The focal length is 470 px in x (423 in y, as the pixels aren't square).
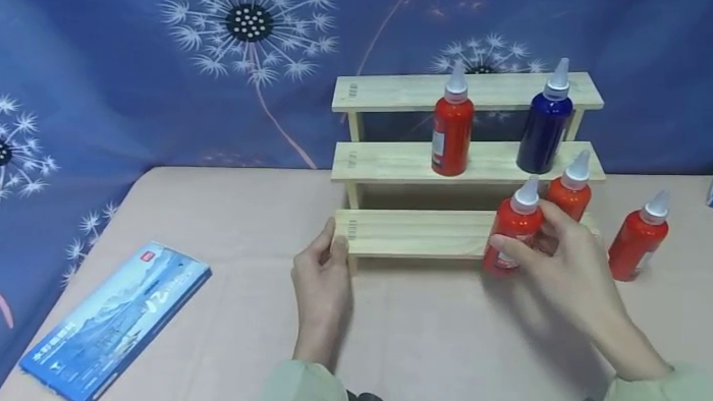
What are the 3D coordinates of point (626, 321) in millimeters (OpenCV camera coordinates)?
(201, 98, 363)

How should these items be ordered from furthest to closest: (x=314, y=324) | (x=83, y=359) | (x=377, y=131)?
(x=377, y=131) > (x=83, y=359) > (x=314, y=324)

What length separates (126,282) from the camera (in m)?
0.568

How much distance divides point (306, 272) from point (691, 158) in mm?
568

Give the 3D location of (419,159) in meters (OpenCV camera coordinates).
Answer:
(0.074, -0.053, 0.544)

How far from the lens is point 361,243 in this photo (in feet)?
1.768

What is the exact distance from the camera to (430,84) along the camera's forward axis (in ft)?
1.813

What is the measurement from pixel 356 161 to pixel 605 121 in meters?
0.334

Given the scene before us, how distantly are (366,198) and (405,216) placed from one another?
8.0 centimetres

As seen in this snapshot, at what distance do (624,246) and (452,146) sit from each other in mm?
222

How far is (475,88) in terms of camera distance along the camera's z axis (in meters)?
0.522

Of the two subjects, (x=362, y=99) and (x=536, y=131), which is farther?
(x=362, y=99)

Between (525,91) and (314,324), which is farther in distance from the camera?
(525,91)

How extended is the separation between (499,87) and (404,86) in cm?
11.0

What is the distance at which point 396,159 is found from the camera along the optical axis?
541 millimetres

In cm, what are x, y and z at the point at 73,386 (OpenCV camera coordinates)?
(-27.7, 19.9, 48.8)

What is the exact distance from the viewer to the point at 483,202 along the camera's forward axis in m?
0.586

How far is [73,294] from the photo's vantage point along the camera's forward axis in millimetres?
571

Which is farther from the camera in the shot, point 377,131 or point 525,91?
point 377,131

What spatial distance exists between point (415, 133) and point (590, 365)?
0.355 meters

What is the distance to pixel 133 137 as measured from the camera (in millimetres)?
654

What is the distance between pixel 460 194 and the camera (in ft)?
1.934

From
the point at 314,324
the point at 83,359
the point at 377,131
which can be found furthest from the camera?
the point at 377,131
